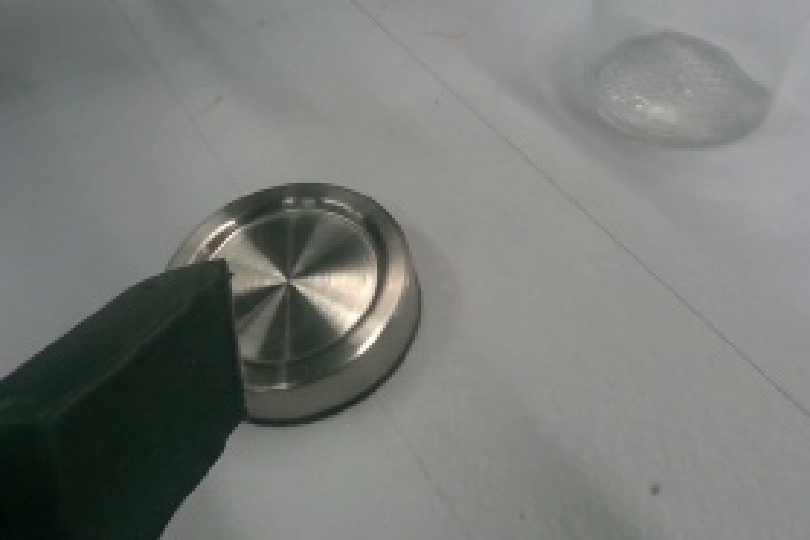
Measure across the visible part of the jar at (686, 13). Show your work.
Real size ≈ 7.2 cm
Opposite edges: (595, 4), (803, 25)
Size in pixels = √((803 − 595)² + (25 − 4)²) = 209 px
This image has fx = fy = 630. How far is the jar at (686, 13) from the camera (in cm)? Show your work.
Depth = focal length × real size ÷ size in pixels = 630 × 7.2 ÷ 209 = 21.7 cm
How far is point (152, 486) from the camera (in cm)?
6.6
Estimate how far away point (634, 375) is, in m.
0.180
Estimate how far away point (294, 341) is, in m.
0.168
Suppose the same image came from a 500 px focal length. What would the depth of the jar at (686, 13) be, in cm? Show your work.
Depth = focal length × real size ÷ size in pixels = 500 × 7.2 ÷ 209 = 17.2 cm
